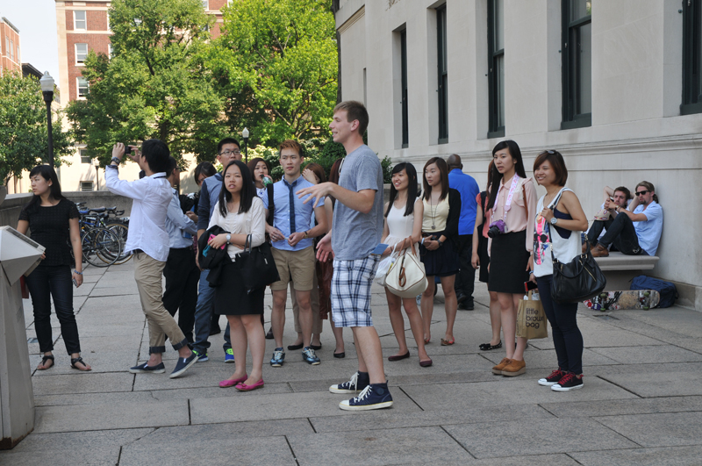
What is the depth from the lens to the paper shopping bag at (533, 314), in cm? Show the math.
Opposite edges: (529, 291), (532, 338)
Real span across the view ≈ 38.3 cm
Span in pixels = √((532 − 529)² + (338 − 291)²) = 47 px
Focal length ≈ 690 px
Depth = focal length × real span / span in pixels = 690 × 38.3 / 47 = 562.3 cm
